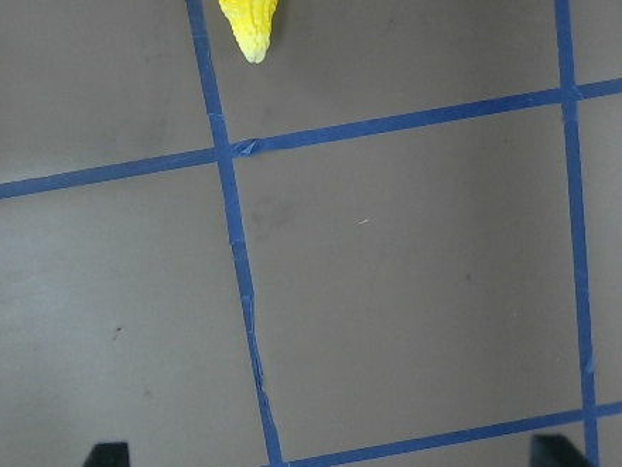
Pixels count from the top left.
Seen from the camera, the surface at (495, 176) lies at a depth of 46.1 centimeters.
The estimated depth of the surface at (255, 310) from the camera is 46.5 centimeters.
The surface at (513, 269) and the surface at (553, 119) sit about 10.8 centimeters from each other.
